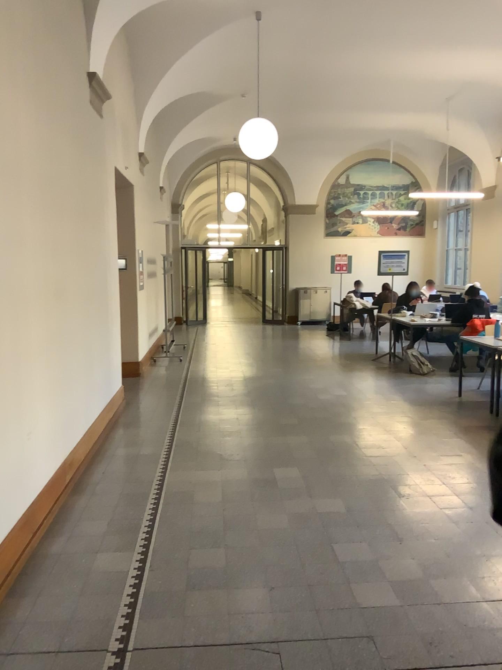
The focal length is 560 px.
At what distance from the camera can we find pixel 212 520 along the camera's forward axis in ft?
11.1

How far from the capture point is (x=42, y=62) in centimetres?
343

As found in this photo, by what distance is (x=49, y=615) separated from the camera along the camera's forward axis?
2.46m

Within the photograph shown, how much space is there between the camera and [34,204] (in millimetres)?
3195

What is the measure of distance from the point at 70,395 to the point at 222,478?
1255 mm

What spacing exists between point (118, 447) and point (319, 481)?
1787mm

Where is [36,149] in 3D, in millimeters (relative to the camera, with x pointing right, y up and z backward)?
(-1254, 1048, -3264)

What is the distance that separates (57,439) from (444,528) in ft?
8.12

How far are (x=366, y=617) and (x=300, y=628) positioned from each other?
30 cm

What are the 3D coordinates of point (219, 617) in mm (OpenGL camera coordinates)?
(-134, -1284, -2461)

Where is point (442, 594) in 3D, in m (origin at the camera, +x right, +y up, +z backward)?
(0.91, -1.26, -2.63)

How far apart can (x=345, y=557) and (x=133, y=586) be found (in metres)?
1.10

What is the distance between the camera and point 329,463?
14.3 feet

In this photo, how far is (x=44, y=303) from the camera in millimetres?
3371

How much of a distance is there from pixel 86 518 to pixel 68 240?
1905mm

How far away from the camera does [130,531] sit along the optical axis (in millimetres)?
3258

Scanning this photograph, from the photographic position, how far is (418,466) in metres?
4.25

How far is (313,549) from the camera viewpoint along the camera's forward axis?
9.97ft
